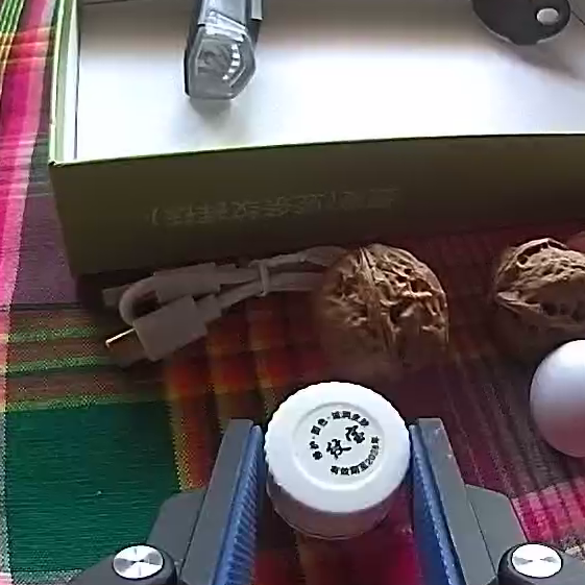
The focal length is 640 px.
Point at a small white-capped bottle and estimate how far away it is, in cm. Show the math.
Position in the image: (338, 454)
Edges: (337, 382), (337, 539)
Span in the image = 539 − 382 = 157 px
Real span ≈ 2.9 cm
Distance from the camera = focal length × real span / span in the image = 640 × 2.9 / 157 = 11.8 cm
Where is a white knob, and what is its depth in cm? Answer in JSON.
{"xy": [583, 396], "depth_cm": 12.5}
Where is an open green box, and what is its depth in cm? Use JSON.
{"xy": [395, 193], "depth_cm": 15.7}
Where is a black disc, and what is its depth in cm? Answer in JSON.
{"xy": [520, 2], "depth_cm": 24.8}
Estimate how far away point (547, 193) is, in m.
0.17
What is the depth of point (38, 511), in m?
0.11
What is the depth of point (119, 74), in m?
0.20
